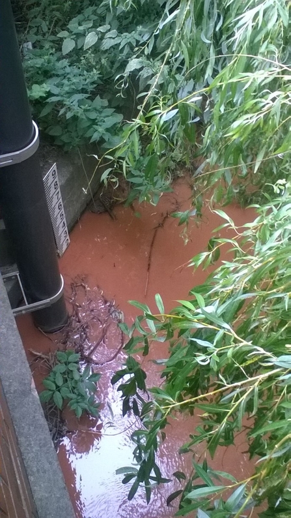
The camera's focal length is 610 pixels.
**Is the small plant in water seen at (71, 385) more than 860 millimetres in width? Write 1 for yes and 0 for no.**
0

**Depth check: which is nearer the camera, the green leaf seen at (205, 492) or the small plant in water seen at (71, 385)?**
green leaf

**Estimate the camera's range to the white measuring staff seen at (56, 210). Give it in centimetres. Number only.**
335.0

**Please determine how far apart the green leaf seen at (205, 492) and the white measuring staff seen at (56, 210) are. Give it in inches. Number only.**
76.9

